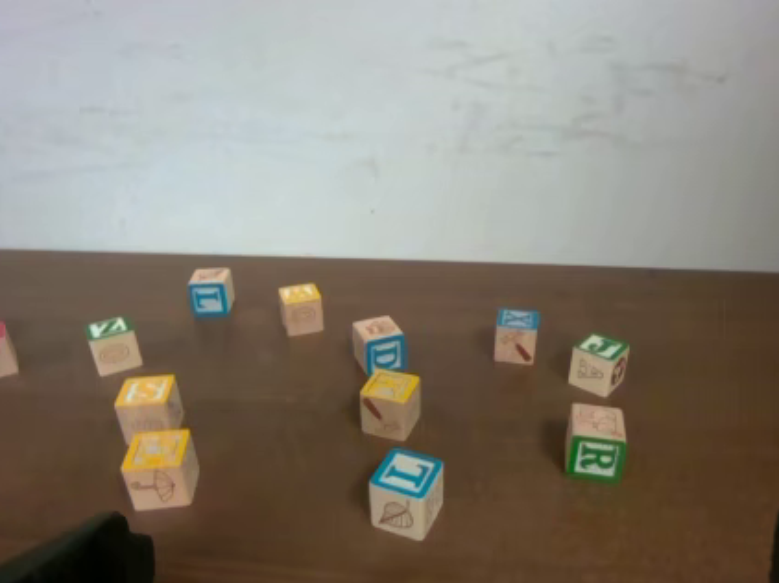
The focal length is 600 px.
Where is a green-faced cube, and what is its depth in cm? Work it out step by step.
Pixel: (600, 353)
Endpoints: (591, 391), (605, 338)
Span in pixels = √((605 − 591)² + (391 − 338)²) = 55 px
True span ≈ 4.0 cm
Depth = focal length × true span / span in pixels = 600 × 4.0 / 55 = 43.6 cm
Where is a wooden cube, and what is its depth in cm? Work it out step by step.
Pixel: (161, 467)
Endpoints: (156, 433), (164, 506)
Span in pixels = √((164 − 156)² + (506 − 433)²) = 73 px
True span ≈ 4.0 cm
Depth = focal length × true span / span in pixels = 600 × 4.0 / 73 = 32.9 cm
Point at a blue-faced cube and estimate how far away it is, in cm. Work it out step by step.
Pixel: (209, 286)
Endpoints: (211, 268), (211, 316)
Span in pixels = 316 − 268 = 48 px
True span ≈ 4.2 cm
Depth = focal length × true span / span in pixels = 600 × 4.2 / 48 = 52.5 cm
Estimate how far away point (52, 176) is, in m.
0.610
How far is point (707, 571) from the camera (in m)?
0.296
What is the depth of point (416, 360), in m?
0.464
